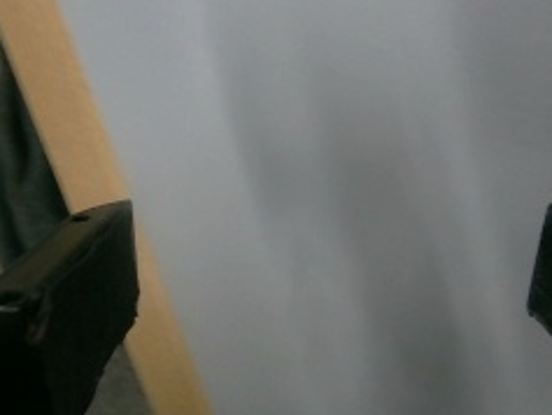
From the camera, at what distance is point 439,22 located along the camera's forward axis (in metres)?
0.135

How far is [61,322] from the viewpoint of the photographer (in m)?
0.067

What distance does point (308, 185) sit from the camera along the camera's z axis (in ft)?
0.492

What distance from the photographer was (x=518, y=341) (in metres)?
0.150

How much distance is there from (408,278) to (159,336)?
0.307 ft

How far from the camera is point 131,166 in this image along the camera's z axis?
15.7 centimetres

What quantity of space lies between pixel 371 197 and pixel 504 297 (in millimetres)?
49

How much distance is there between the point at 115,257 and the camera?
84 mm

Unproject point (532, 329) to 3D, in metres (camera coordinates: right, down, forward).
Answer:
(0.076, 0.036, 0.148)

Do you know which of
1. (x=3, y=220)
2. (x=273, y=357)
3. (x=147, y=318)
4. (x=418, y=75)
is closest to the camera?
(x=418, y=75)

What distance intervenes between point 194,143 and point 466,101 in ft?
0.259

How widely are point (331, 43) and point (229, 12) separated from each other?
30 millimetres

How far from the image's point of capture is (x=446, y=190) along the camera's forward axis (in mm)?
144

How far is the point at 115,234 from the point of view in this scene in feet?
0.277

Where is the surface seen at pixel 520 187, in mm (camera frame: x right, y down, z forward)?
(69, -6, 141)

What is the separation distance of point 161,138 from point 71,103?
42mm

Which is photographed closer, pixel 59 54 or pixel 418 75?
pixel 418 75

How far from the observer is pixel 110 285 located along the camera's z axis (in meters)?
0.082

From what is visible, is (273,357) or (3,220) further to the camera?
(3,220)

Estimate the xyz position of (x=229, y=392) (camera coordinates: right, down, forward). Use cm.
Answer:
(-1.6, 6.2, 16.9)

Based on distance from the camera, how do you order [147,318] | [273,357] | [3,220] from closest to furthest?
[273,357] < [147,318] < [3,220]
